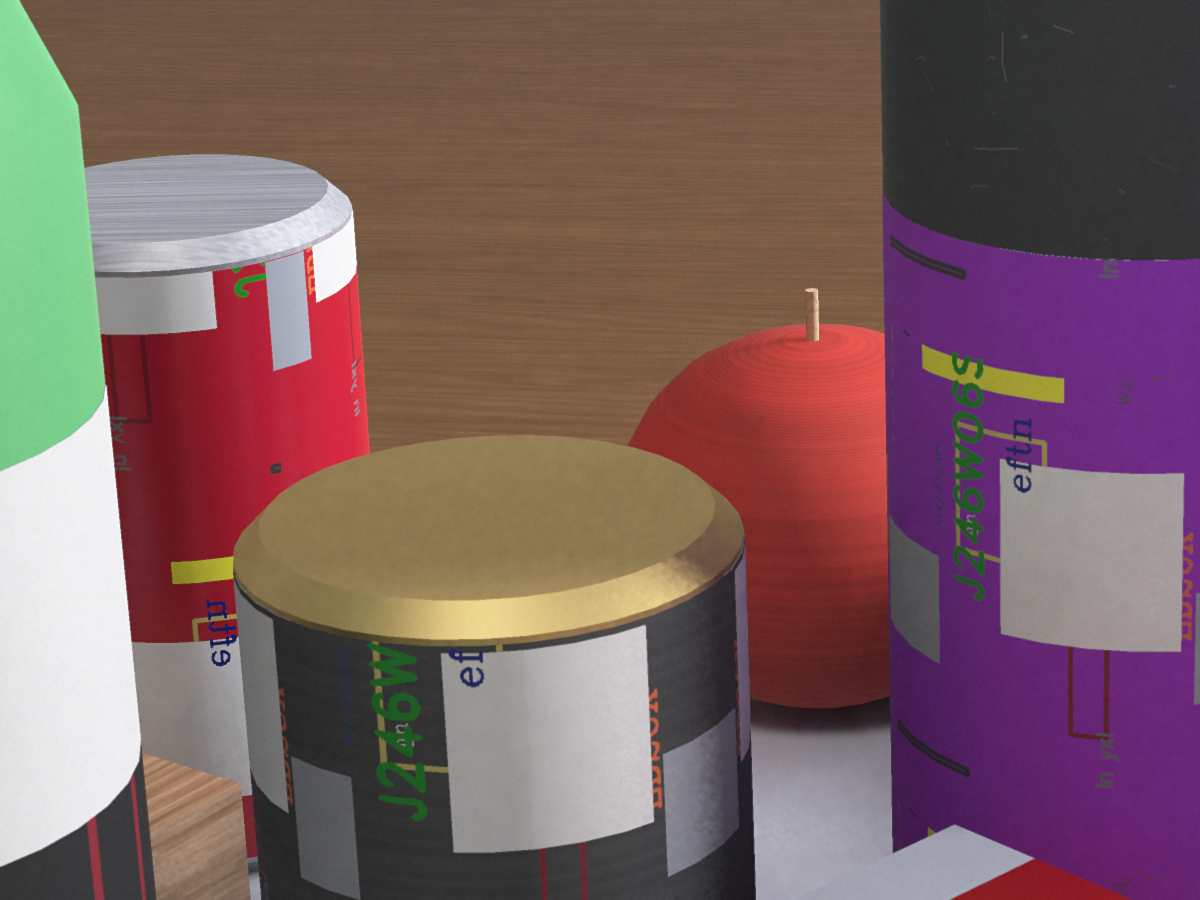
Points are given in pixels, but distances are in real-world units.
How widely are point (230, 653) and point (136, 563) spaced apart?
0.078 feet

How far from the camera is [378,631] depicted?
46.5cm

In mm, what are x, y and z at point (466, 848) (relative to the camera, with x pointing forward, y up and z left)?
(472, -55, 18)

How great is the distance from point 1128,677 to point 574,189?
2.90 meters

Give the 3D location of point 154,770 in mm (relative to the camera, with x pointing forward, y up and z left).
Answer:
(600, -56, 78)

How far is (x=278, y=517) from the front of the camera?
0.50 metres

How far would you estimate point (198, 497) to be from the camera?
603 millimetres

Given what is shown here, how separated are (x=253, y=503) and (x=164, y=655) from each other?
3.3cm

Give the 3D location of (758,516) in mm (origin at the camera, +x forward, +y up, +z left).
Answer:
(651, -13, -30)

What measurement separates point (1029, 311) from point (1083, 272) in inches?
0.40

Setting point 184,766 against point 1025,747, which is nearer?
point 1025,747

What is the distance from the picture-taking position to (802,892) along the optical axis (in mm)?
616

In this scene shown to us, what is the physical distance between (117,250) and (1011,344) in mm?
184

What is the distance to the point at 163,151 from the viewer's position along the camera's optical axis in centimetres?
357.1

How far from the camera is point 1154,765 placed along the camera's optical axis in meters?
0.49

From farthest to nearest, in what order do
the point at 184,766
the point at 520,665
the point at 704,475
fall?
the point at 704,475 → the point at 184,766 → the point at 520,665

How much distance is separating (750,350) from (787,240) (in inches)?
98.59

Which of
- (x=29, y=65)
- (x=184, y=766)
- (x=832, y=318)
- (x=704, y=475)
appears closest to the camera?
(x=29, y=65)

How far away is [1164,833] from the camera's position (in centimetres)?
49.0

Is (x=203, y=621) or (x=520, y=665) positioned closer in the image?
(x=520, y=665)

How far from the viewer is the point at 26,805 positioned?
416 millimetres

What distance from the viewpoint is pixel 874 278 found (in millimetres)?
3047
